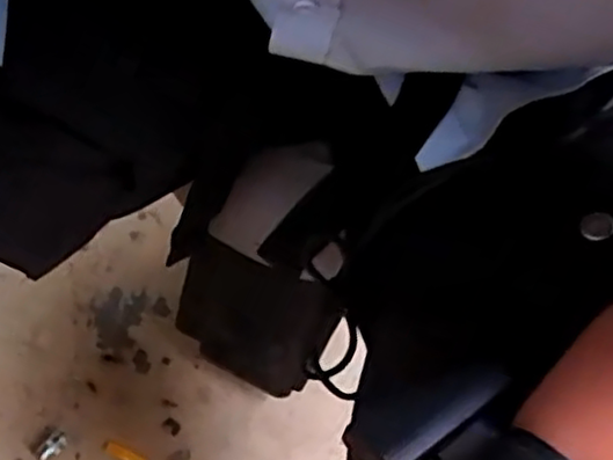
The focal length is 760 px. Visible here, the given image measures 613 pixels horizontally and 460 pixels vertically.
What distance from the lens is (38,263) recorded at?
49.5cm

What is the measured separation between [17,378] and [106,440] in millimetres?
136

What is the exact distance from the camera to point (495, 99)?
0.438 meters

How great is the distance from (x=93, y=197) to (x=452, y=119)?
213 millimetres

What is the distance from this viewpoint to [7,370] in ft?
2.842

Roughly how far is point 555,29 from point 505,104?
0.513 ft

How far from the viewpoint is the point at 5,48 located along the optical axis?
380 mm

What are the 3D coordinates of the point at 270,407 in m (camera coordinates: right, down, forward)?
(-0.044, 0.214, 0.913)

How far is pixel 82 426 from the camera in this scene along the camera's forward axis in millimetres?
851

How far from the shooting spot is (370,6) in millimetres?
315

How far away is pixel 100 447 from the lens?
0.839 m

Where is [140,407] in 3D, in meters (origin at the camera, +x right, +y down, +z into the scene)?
(-0.198, 0.213, 0.879)

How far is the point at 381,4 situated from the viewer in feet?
1.017

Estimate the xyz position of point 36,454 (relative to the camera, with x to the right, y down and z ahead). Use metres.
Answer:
(-0.305, 0.256, 0.809)

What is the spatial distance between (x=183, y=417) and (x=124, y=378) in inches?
3.45

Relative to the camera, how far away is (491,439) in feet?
1.040
